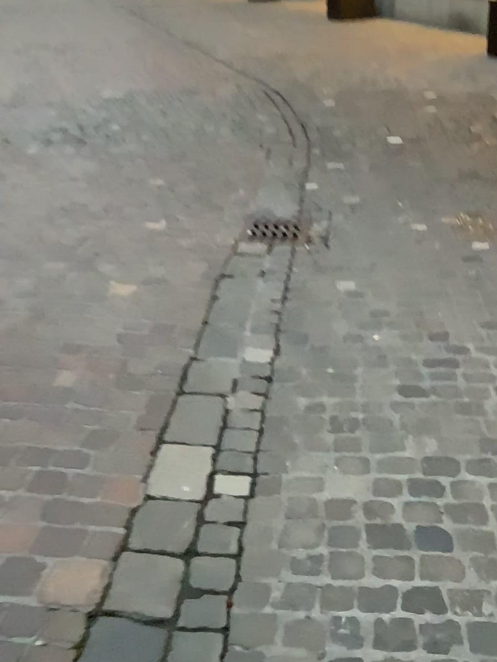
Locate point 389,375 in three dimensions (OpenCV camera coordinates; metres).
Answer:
(0.45, 0.14, 2.79)

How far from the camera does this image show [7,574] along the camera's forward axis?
1.90 metres

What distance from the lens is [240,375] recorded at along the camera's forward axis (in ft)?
9.21

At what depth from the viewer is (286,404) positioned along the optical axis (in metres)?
2.63

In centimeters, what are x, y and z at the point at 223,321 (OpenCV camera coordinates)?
(-9, -3, 319)

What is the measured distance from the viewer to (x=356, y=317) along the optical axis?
10.5 feet

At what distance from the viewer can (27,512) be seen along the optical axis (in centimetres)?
210

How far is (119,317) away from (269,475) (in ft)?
3.68

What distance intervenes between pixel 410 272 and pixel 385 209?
825 mm

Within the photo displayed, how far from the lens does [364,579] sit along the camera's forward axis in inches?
74.8

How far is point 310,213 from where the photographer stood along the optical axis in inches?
170

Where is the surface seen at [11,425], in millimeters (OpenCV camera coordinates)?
(-665, 264, 2481)

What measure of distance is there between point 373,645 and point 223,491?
62 cm

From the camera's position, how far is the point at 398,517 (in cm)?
210

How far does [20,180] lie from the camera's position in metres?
4.65

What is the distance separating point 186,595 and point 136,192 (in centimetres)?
301
